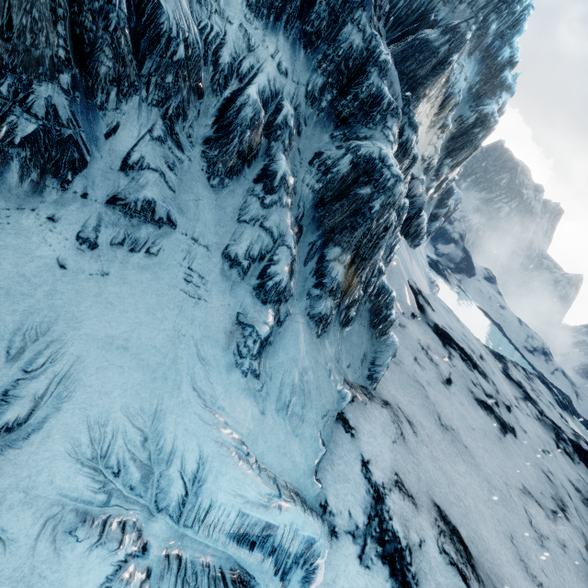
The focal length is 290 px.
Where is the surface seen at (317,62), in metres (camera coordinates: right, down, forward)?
(0.37, -3.63, 4.60)

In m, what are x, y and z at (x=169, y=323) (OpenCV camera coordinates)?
(-1.16, 0.28, 2.74)

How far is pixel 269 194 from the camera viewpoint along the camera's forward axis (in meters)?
3.77

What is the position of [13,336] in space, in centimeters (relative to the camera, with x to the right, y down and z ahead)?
(-189, 29, 198)

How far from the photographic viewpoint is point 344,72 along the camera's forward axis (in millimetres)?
4727

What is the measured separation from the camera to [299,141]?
4.50m

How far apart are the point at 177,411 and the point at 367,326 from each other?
4.46 metres

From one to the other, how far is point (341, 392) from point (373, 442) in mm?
910

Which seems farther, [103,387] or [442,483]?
[442,483]

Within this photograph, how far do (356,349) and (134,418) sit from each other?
433 centimetres

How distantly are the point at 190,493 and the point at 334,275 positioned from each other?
332 centimetres

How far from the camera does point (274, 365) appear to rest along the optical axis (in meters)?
3.74

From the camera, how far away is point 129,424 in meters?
2.18

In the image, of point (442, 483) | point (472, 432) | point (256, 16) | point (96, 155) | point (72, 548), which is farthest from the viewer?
point (472, 432)

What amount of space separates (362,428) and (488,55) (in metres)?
22.6

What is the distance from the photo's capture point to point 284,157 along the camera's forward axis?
407 cm

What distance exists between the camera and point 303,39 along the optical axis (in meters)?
4.44

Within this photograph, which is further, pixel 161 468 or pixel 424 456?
pixel 424 456

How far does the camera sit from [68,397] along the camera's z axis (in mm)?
2008

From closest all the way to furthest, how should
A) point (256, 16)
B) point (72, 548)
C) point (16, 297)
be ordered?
point (72, 548), point (16, 297), point (256, 16)

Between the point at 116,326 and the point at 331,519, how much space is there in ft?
10.7

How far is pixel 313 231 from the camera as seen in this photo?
4605mm

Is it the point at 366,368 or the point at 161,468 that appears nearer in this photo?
the point at 161,468
